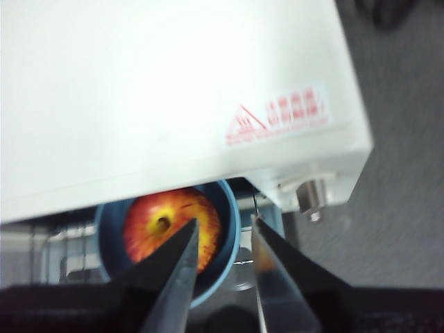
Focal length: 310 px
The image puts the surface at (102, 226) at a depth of 25.4 cm.
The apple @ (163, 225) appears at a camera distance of 22.7 cm.
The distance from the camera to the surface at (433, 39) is 35.1 cm.
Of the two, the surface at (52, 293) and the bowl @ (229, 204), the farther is the bowl @ (229, 204).
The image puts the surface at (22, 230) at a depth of 32.6 cm.
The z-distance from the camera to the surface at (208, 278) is 22.8 cm.
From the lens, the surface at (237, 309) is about 33.8 cm away.
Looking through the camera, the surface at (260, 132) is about 15.8 cm away.
